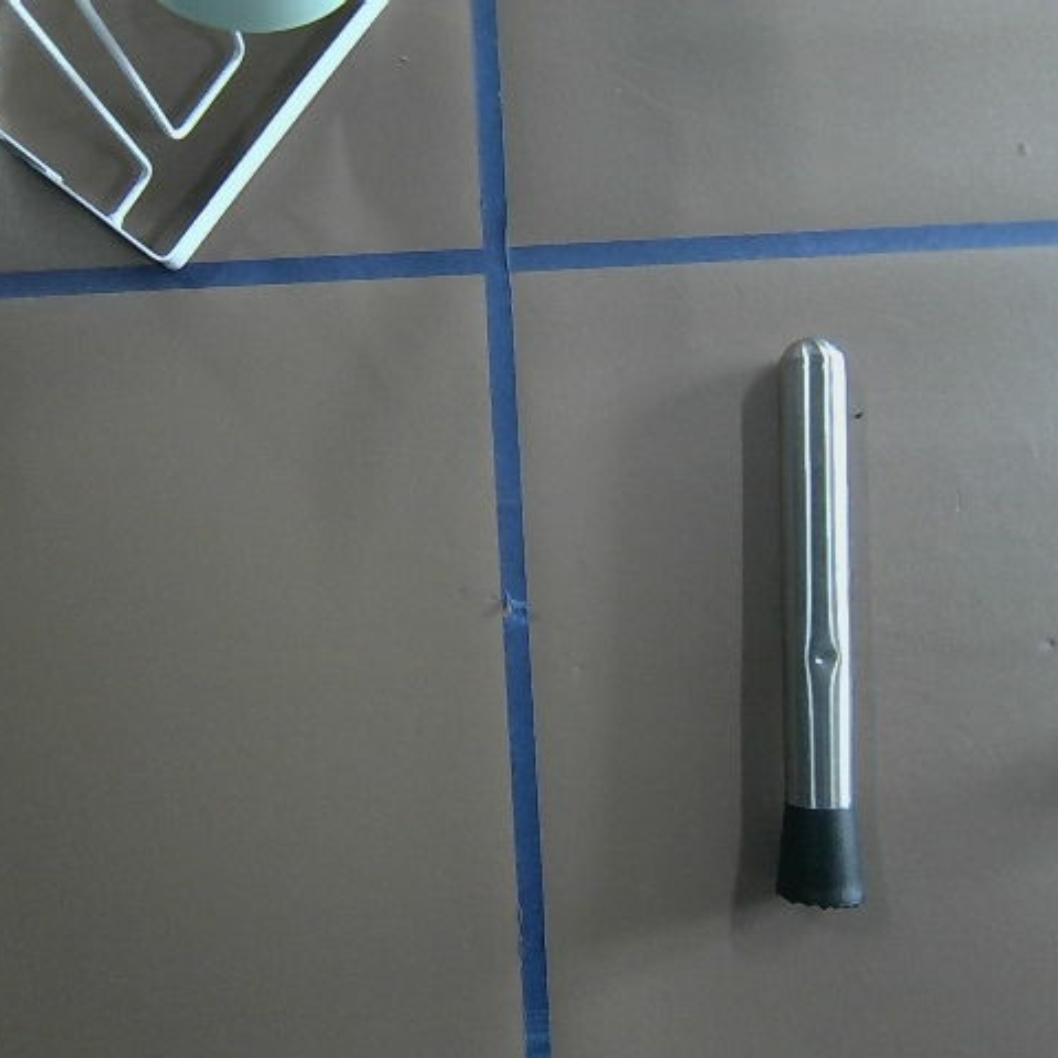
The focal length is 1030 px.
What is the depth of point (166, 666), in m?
0.39
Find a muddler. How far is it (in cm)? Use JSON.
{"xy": [812, 620], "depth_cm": 37.8}
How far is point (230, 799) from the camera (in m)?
0.39
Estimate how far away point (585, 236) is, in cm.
39.4
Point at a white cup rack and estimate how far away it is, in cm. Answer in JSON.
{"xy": [148, 113], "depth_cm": 38.8}
